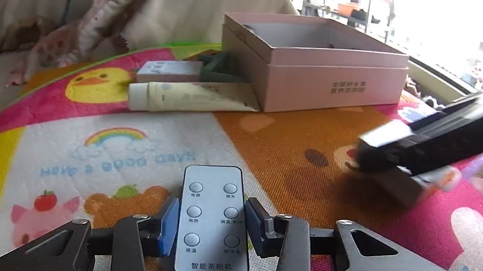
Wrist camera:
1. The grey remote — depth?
about 4.7in
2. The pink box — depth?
about 10.0in
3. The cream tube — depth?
about 10.4in
